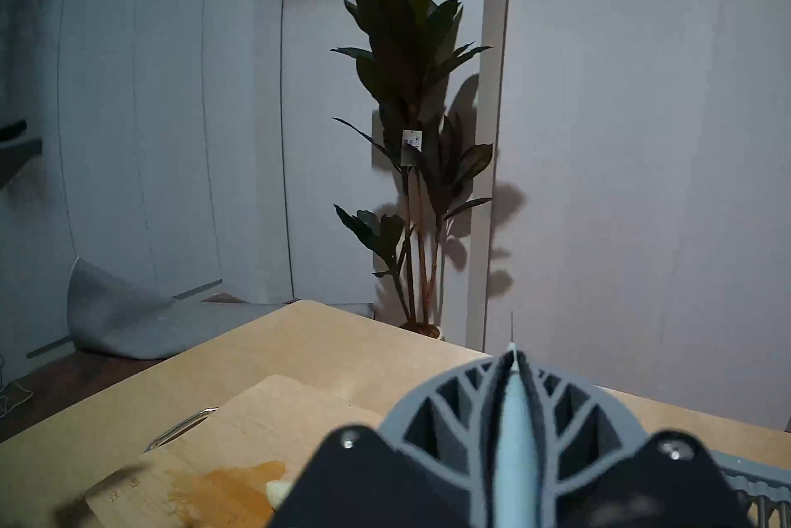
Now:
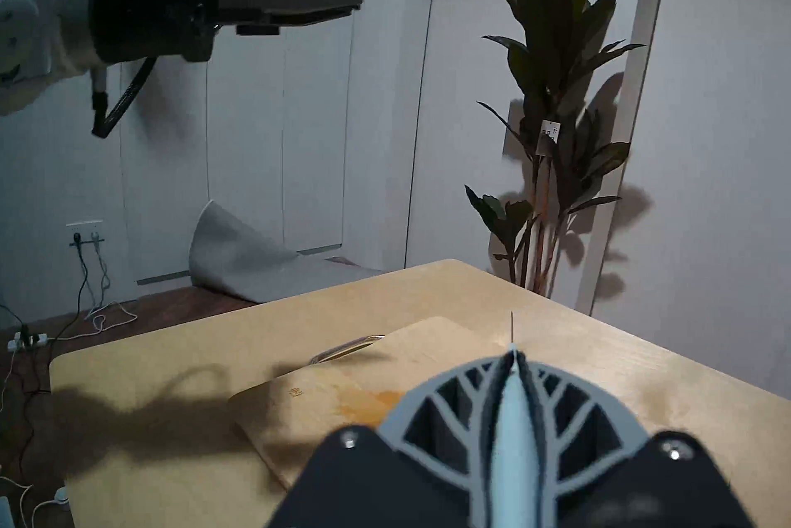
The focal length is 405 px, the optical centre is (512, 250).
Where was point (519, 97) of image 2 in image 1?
[376, 109]
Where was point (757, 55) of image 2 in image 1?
[605, 44]
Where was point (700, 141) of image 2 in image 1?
[561, 133]
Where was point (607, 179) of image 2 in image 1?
[477, 181]
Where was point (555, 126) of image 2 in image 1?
[417, 134]
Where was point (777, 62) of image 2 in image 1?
[624, 49]
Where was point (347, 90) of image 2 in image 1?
[203, 115]
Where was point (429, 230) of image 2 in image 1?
[312, 252]
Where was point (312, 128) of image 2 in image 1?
[170, 162]
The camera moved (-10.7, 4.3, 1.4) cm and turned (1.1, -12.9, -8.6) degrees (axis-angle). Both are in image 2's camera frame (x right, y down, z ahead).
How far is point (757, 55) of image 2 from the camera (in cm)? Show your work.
In image 1: (605, 44)
Lens distortion: too large to triangulate
Depth ~ 132.6 cm
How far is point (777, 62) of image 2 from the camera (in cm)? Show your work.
In image 1: (624, 49)
Lens distortion: too large to triangulate
Depth ~ 129.2 cm
